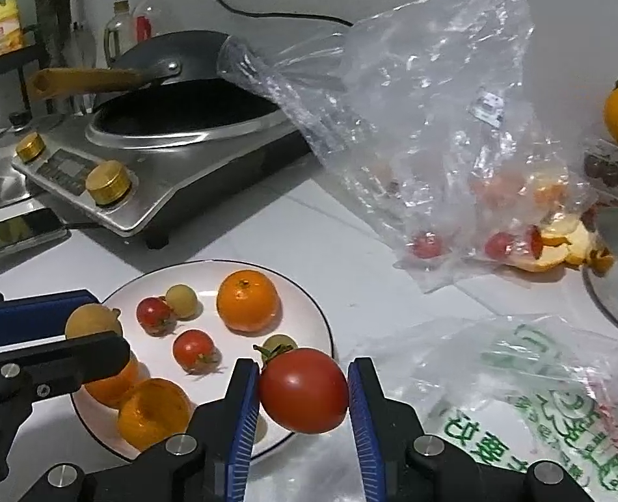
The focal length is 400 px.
The spot at pixel (531,274) closer than 8.9 inches to the lens? -> no
In this picture, how far from the camera is the spot at pixel (531,8)? In inches, please. -> roughly 17.0 inches
depth of the spot at pixel (337,269)
In inches, please. -> roughly 14.1 inches
Along the viewing direction, how far away is the spot at pixel (490,60)? In inches, please. -> roughly 12.0 inches
Where along the depth axis is the spot at pixel (219,180), counting from the camera? In inches, please. -> roughly 15.6 inches
